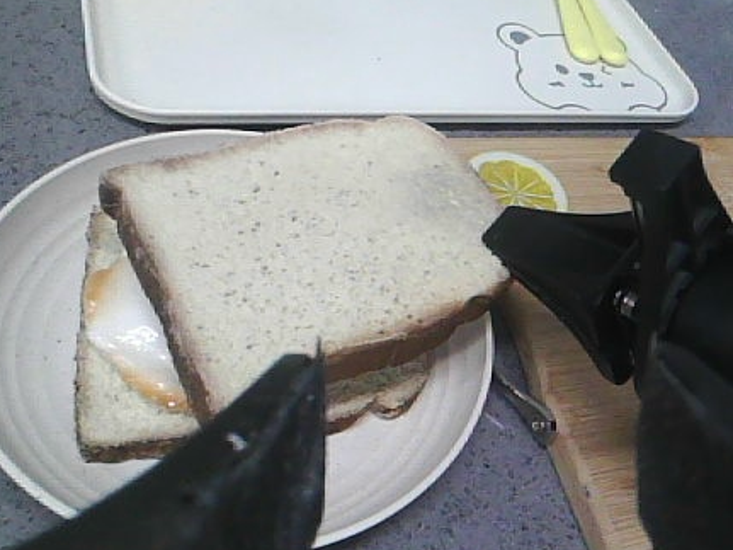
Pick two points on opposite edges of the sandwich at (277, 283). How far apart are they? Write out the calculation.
Actual size ≈ 15.0 cm
Edge pixels: (81, 311), (491, 253)
Size in the image = √((491 - 81)² + (311 - 253)²) = 414 px
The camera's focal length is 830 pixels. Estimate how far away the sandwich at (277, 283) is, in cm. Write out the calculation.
Depth = focal length · actual size / size in the image = 830 · 15.0 / 414 = 30.1 cm
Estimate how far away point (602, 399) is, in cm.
35.4
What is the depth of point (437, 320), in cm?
31.0
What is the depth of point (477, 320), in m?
0.35
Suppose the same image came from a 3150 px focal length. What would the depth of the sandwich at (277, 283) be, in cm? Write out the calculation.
Depth = focal length · actual size / size in the image = 3150 · 15.0 / 414 = 114.1 cm
